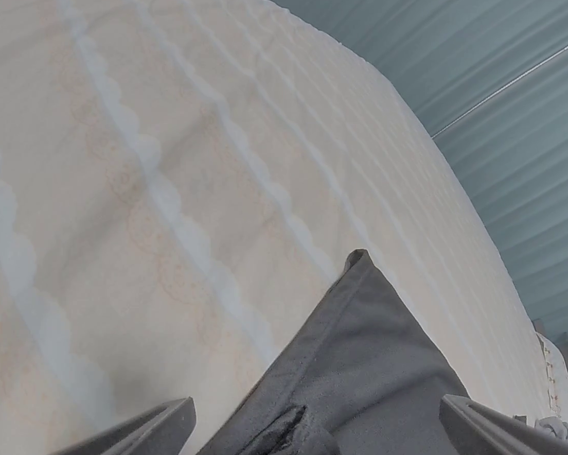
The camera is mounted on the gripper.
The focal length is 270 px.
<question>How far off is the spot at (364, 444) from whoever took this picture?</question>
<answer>4.5 in</answer>
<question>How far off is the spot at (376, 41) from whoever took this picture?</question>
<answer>55.6 in</answer>
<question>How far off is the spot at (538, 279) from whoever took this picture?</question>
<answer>45.5 in</answer>
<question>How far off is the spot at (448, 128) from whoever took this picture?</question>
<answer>51.4 in</answer>
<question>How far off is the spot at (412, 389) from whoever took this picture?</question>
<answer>6.3 in</answer>
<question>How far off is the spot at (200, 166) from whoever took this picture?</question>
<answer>6.5 in</answer>
